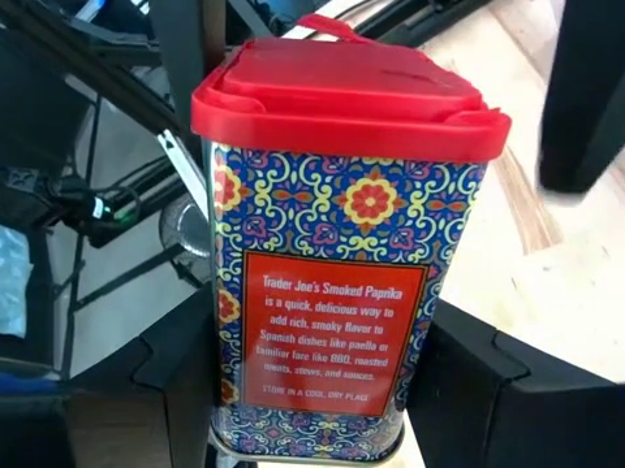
[request] From the camera, how far is the point at (48, 328)?
[reply] Its depth is about 205.4 cm.
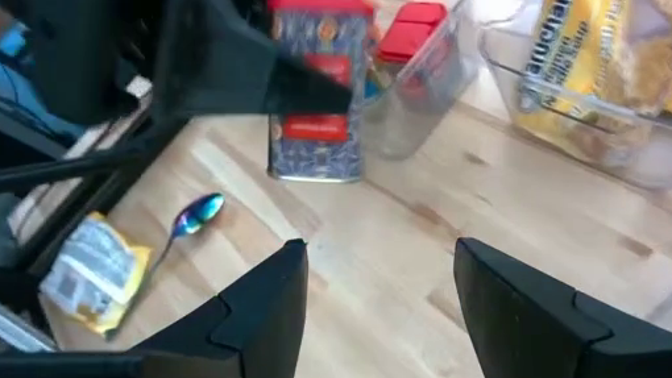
[request] From the camera, how far is the point at (168, 279)?
[reply] Its depth is about 48.8 cm.
